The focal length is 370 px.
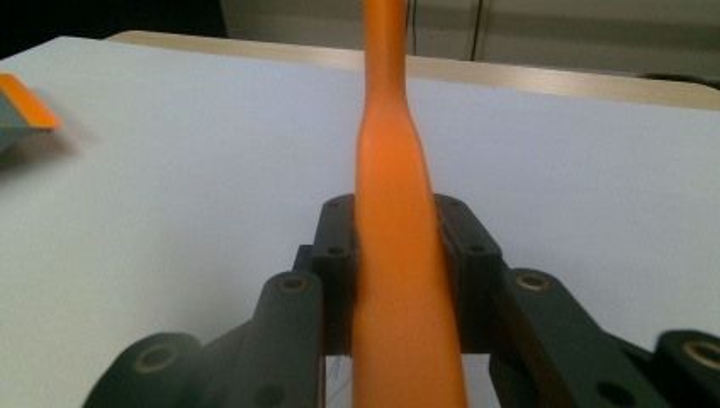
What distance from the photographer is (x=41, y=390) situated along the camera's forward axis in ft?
0.514

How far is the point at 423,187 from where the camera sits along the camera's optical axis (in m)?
0.109

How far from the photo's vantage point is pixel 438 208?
10.5 centimetres

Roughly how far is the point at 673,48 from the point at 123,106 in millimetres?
1413

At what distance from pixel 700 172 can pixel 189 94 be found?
1.354 feet

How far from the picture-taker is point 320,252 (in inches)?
3.16

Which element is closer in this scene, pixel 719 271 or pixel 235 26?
pixel 719 271

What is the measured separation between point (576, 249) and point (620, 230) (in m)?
0.031

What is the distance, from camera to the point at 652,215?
0.684ft

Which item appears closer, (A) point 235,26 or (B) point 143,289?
(B) point 143,289

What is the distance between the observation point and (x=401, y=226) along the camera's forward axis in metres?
0.094

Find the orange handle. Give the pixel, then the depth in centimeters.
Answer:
[394, 211], 9.9 centimeters

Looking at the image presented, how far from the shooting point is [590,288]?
6.97 inches

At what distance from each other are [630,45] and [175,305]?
56.01 inches

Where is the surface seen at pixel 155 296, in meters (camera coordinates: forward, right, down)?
(0.188, -0.105, 0.048)

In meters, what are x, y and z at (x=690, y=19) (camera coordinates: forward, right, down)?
(1.031, 0.928, -0.514)

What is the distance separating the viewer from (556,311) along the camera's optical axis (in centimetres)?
6.2

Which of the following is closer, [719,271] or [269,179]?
[719,271]
